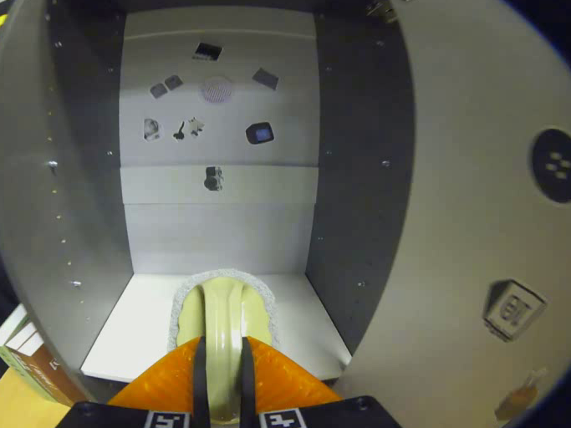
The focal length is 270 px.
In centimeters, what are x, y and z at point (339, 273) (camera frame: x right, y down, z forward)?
(8.4, 10.1, 40.2)

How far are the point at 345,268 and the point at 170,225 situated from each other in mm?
321

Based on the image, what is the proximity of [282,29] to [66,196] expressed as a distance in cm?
48.4

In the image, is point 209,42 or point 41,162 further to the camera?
point 209,42

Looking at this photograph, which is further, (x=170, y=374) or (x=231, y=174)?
(x=231, y=174)

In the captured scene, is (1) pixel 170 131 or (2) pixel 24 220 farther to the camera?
(1) pixel 170 131

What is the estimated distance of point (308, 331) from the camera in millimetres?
374

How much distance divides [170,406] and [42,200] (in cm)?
25.0

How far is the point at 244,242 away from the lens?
0.516 m

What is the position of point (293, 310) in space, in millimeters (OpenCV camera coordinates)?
(19, 181, 428)

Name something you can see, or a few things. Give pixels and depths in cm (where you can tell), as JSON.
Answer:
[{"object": "light wooden tabletop", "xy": [12, 425]}, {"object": "grey cabinet", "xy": [218, 232], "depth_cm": 49.9}, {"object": "white cabinet floor", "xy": [126, 333], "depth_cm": 29.1}, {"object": "round dark knob", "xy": [557, 165]}, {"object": "square tag", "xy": [514, 308]}]

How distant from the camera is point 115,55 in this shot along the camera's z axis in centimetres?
33.8

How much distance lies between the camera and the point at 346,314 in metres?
0.356

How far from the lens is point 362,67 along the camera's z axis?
28.6cm

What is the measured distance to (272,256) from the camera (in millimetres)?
536

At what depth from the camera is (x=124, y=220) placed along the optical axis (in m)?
0.445

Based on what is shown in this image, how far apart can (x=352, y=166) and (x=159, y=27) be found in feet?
1.472

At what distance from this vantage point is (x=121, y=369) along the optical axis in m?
0.226
